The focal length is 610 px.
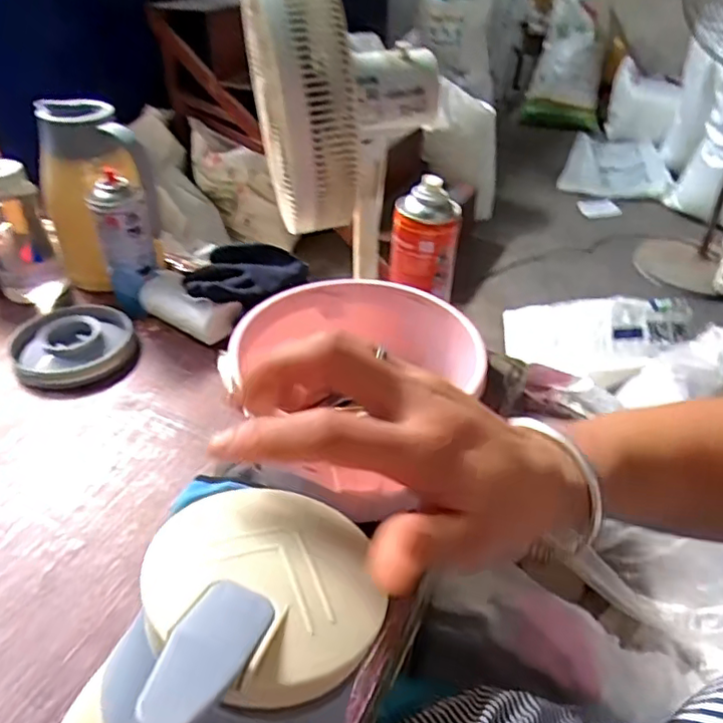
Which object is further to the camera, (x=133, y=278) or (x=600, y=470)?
(x=133, y=278)

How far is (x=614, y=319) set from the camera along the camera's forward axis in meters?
1.62

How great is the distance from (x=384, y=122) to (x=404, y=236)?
32.3 cm

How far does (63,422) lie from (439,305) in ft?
1.37

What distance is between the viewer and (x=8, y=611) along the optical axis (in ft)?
1.60

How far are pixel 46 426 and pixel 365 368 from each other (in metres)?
0.53

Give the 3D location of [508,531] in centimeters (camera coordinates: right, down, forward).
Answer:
(6.1, 7.0, 25.1)

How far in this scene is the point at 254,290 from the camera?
30.69 inches

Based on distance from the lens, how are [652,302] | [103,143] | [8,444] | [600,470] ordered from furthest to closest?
[652,302] → [103,143] → [8,444] → [600,470]

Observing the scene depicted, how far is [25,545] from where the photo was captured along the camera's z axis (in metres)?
0.54

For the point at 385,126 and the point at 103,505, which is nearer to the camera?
the point at 103,505

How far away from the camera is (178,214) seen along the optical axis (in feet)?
6.88

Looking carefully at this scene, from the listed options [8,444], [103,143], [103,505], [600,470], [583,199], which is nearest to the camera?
[600,470]

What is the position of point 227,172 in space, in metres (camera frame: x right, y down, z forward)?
(-0.461, -0.652, 2.125)

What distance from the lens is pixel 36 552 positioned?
20.92 inches

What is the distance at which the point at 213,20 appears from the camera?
1.81 metres

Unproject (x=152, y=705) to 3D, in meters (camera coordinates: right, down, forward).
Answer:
(-0.056, 0.093, 0.165)

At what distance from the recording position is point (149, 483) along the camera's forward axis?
589 mm

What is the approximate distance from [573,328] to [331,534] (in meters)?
1.59

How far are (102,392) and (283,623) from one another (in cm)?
56.2

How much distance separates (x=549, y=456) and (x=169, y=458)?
43.6 cm

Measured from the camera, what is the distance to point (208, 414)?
2.176 ft

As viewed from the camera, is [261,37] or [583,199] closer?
[261,37]
